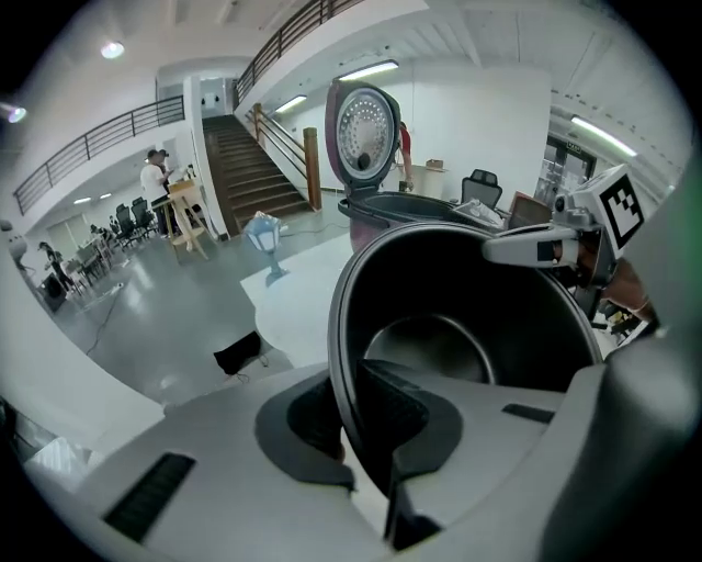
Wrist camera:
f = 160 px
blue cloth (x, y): no blue cloth visible
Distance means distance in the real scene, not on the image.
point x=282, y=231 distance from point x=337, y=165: 190.3 centimeters
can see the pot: yes
